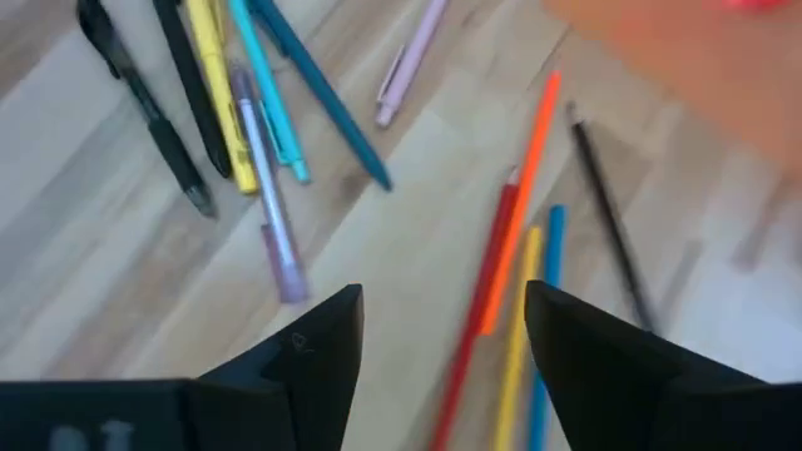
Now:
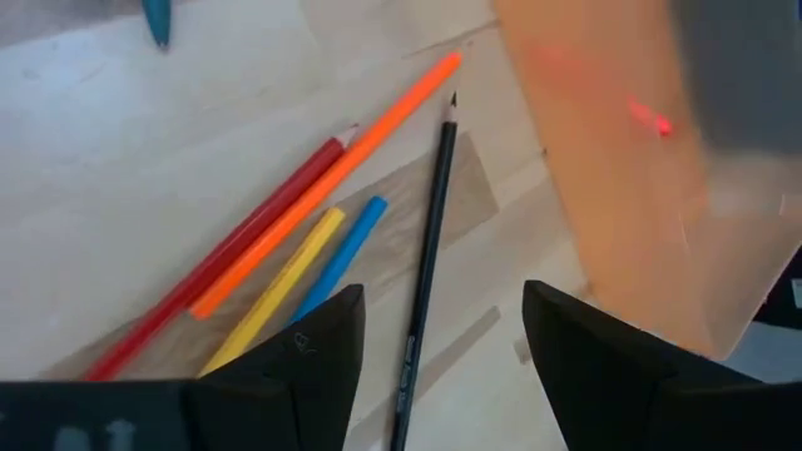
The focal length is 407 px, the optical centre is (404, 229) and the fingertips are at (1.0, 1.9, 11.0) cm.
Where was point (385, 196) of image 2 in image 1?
[559, 200]
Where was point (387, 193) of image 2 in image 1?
[560, 197]
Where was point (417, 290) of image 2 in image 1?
[621, 252]
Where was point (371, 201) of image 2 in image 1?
[552, 209]
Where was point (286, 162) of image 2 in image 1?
[485, 214]
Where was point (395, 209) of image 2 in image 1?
[572, 204]
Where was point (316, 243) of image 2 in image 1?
[531, 256]
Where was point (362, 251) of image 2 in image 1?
[565, 245]
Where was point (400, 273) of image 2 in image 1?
[600, 247]
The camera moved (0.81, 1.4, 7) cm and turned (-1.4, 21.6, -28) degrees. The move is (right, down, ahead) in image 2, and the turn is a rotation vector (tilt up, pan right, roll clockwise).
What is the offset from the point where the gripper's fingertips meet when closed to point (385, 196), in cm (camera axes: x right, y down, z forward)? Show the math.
Match in image 1: (559, 200)
Lens distortion: small
Corrected for the turn = (559, 200) rotated by (1.4, -21.6, 28) degrees = (402, 228)
Shift in y = 228 - 196 = 32 px
Pixels from centre = 228 - 229 = -1 px
Depth = (focal length * move down - pixels from centre * move ahead) / shift = (407 * 1.4 - (-1) * 7) / 32 = (569.8 - (-7)) / 32 = 576.8 / 32 = 18.0 cm
Right of the camera = (x - centre x) * depth / focal length = (385 - 404) * 18.0 / 407 = -0.8 cm
Down from the camera = (y - centre y) * depth / focal length = (196 - 229) * 18.0 / 407 = -1.5 cm
From the fingertips = (right, down, depth) - fingertips = (-0.8, -1.5, 18.0) - (1.0, 1.9, 11.0) = (-1.8, -3.4, 7.0) cm
Would the fingertips close on that exact spot? no
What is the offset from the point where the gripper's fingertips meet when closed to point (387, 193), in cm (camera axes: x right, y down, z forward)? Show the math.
Match in image 1: (560, 197)
Lens distortion: small
Corrected for the turn = (560, 197) rotated by (1.4, -21.6, 28) degrees = (404, 226)
Shift in y = 226 - 193 = 33 px
Pixels from centre = 226 - 229 = -3 px
Depth = (focal length * move down - pixels from centre * move ahead) / shift = (407 * 1.4 - (-3) * 7) / 33 = (569.8 - (-21)) / 33 = 590.8 / 33 = 17.9 cm
Right of the camera = (x - centre x) * depth / focal length = (387 - 404) * 17.9 / 407 = -0.7 cm
Down from the camera = (y - centre y) * depth / focal length = (193 - 229) * 17.9 / 407 = -1.6 cm
From the fingertips = (right, down, depth) - fingertips = (-0.7, -1.6, 17.9) - (1.0, 1.9, 11.0) = (-1.7, -3.5, 6.9) cm
Would the fingertips close on that exact spot? no
